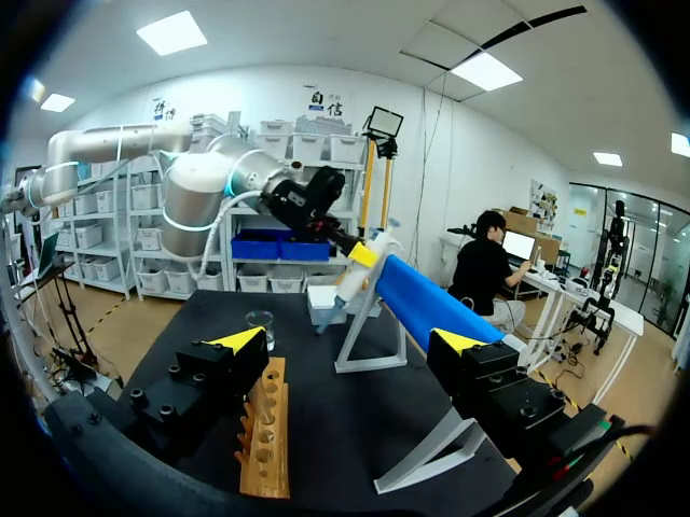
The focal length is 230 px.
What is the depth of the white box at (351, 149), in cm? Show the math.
Real size: about 26.4 cm
Edge pixels: (331, 148), (363, 150)
Size in the image = sqrt((363 - 331)^2 + (150 - 148)^2) = 32 px
Depth = focal length * real size / size in the image = 230 * 26.4 / 32 = 189.8 cm
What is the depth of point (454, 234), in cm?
231.8
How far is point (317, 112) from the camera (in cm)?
209.4
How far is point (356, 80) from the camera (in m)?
2.064
